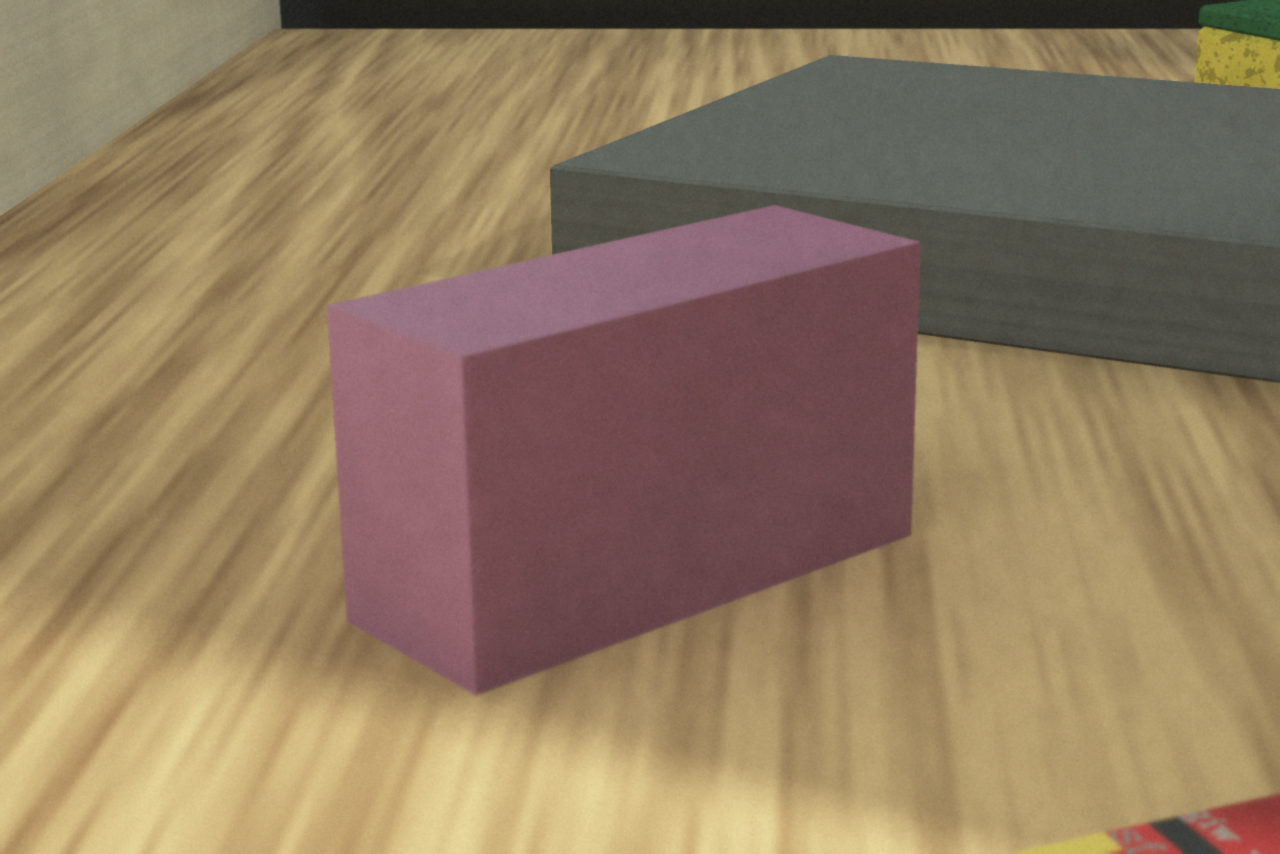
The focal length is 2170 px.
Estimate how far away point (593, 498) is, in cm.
29.9
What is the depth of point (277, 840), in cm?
25.8
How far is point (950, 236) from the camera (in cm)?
43.6
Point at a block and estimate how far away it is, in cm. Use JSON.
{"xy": [620, 436], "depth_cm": 29.9}
